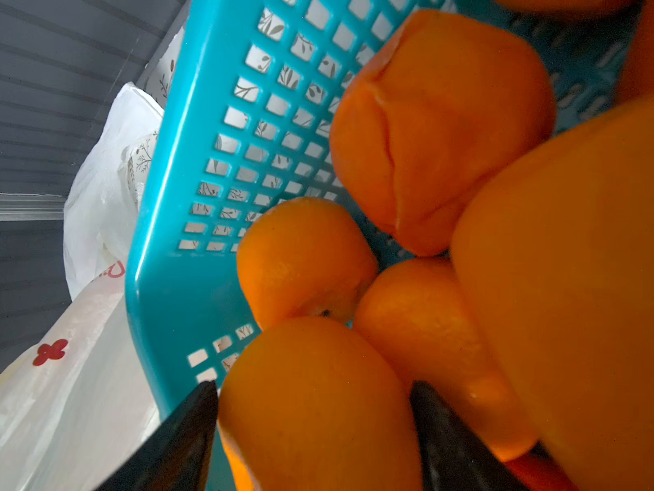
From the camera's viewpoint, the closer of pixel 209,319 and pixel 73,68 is pixel 209,319.
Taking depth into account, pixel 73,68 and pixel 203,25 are 16 inches apart.
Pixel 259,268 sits 5 inches from the camera.
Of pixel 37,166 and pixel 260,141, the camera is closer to pixel 260,141.
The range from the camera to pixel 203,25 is 3 inches.
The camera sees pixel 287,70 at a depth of 4 inches.
